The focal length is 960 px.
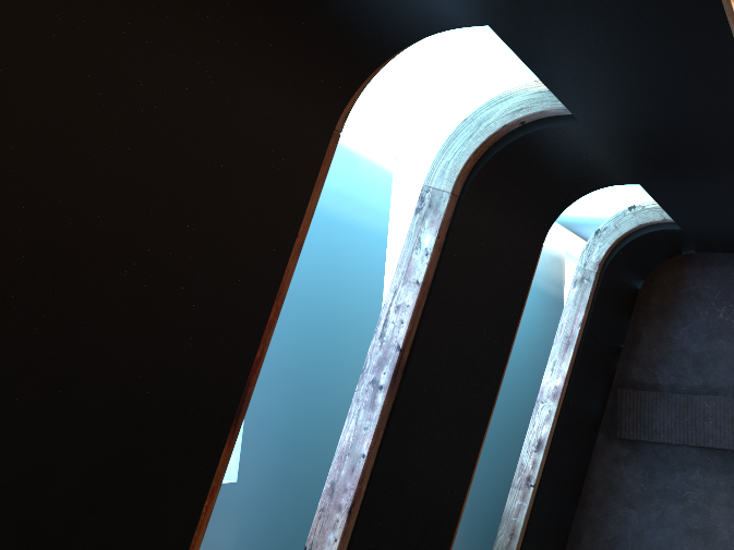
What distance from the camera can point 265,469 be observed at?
5817 millimetres

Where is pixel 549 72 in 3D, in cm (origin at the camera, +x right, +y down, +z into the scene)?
(81, -89, 414)

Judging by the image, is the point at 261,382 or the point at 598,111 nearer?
the point at 598,111

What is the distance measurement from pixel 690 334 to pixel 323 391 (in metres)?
4.40

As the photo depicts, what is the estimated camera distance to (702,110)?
4512 mm

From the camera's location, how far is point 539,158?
5496mm

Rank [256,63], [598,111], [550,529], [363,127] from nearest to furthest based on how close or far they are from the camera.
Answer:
[256,63]
[598,111]
[363,127]
[550,529]

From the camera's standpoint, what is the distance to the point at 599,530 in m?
9.45

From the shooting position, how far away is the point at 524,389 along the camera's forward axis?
10214 mm

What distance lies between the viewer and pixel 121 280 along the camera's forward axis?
3.09 metres

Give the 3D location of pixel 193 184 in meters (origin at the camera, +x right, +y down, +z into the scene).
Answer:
(-0.59, -0.30, 3.24)

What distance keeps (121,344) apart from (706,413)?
7.16 m

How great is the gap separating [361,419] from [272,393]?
842 millimetres

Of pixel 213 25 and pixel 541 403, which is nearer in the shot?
pixel 213 25

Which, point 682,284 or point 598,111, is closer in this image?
point 598,111

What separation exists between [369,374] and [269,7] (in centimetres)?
251

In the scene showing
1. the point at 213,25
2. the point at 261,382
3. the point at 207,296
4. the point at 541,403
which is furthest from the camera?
the point at 541,403

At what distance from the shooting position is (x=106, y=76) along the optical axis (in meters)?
2.74

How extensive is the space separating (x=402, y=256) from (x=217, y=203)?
1.95m

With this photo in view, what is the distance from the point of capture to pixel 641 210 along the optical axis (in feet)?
26.0

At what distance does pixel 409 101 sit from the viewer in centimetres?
670

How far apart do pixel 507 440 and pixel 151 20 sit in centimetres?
761

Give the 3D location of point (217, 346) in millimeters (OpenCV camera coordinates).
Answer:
(-552, 259, 3656)
